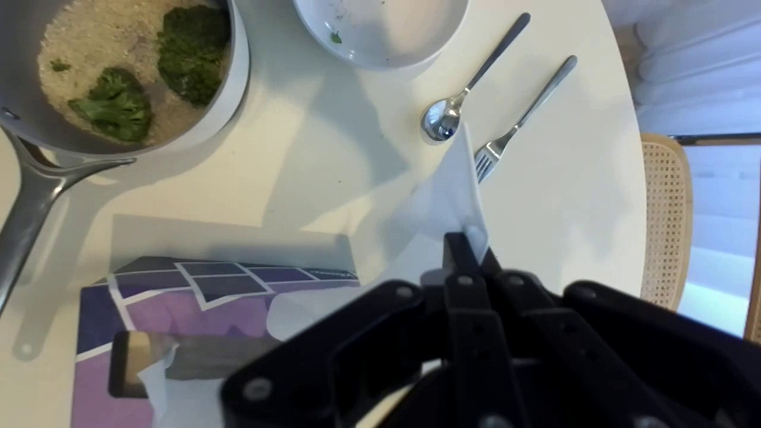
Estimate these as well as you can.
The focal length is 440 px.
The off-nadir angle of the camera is 11 deg.
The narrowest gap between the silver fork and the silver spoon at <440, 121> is 1.6 in.
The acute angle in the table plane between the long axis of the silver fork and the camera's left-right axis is 51 deg.
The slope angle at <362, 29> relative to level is 7 deg.
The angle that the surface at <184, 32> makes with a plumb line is 76 deg.
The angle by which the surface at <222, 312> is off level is 1 deg.
